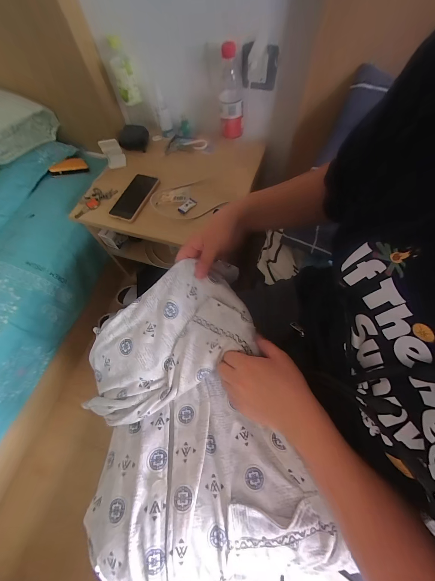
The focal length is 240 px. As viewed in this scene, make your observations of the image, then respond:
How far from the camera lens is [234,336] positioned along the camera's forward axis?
334mm

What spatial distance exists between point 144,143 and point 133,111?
9.8cm

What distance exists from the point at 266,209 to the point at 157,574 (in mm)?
484

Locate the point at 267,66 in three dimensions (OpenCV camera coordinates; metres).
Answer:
(0.120, -0.543, 0.573)

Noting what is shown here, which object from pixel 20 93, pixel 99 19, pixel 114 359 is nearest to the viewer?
pixel 114 359

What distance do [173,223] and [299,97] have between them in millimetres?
502

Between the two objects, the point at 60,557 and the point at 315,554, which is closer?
the point at 315,554

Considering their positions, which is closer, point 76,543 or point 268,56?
point 268,56

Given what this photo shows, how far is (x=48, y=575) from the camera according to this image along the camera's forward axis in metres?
0.667

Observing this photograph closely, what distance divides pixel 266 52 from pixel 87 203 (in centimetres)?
57.0

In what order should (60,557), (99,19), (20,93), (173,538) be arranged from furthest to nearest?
(20,93), (60,557), (99,19), (173,538)

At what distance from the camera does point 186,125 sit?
735 millimetres

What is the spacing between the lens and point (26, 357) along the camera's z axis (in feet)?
2.305

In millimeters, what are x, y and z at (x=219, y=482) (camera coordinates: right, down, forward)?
(3, 246, 303)

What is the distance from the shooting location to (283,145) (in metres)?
0.760

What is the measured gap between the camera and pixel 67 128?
2.848 ft

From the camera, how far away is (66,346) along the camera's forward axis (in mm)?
936

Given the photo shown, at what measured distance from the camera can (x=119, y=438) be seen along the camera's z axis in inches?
14.47

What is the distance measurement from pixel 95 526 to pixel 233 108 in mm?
873

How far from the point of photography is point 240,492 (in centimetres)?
29.4

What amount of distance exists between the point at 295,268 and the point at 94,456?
924 mm

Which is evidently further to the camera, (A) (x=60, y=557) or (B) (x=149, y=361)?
(A) (x=60, y=557)

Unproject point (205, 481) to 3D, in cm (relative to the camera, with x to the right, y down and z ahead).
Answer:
(-1.5, 24.7, 30.5)
